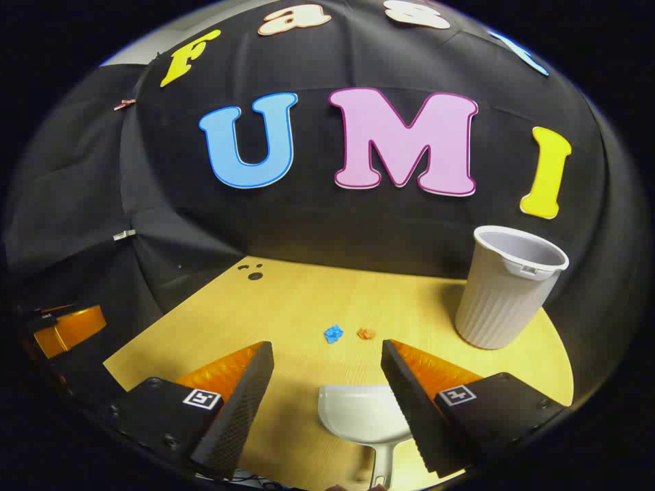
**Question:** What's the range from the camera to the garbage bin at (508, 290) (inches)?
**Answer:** 10.8 in.

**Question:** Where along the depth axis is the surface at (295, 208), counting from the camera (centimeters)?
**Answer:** 64.5 cm.

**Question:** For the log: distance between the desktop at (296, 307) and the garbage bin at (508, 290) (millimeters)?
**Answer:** 500 mm.

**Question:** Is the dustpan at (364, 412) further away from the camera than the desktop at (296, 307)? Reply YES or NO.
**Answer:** NO.

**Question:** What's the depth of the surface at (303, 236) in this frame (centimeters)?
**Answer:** 70.1 cm.

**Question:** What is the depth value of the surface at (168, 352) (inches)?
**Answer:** 14.0 in.

